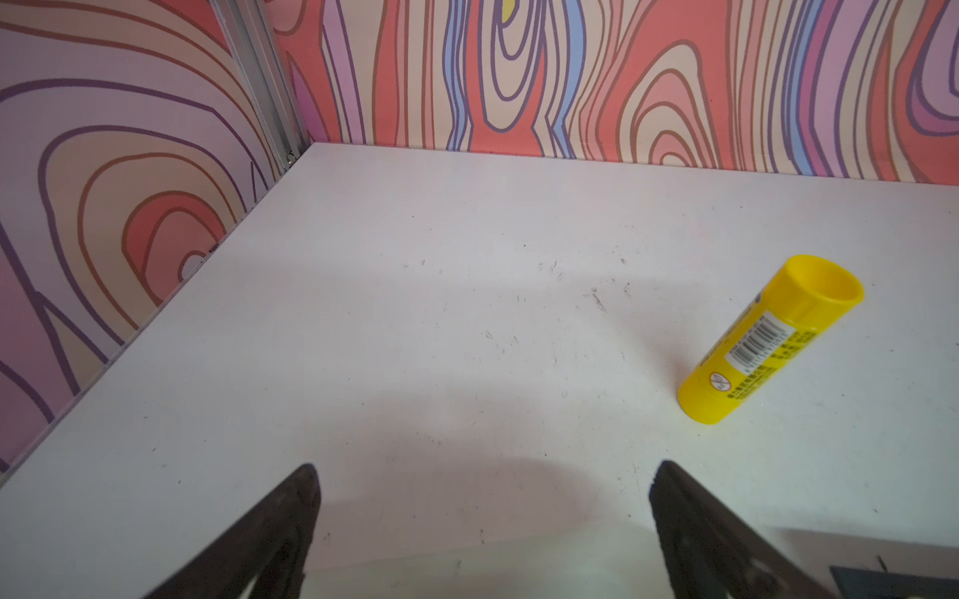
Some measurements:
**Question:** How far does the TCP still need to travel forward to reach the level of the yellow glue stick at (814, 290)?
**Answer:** 52 mm

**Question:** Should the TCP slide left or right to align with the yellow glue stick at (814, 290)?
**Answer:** right

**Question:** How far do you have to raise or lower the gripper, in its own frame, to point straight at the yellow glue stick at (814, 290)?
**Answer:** up by 32 mm

